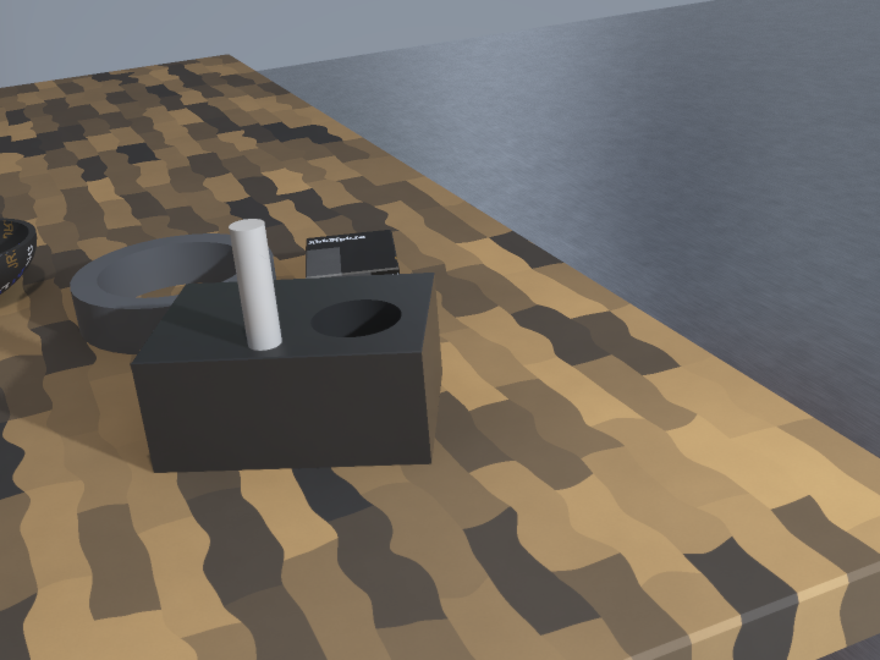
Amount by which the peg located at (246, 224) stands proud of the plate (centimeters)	4.7cm
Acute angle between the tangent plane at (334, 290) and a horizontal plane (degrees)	0°
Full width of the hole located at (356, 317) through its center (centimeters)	3.6cm
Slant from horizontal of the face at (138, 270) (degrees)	90°
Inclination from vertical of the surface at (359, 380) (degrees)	0°
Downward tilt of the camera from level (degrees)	25°
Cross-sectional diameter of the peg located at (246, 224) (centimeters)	1.3cm
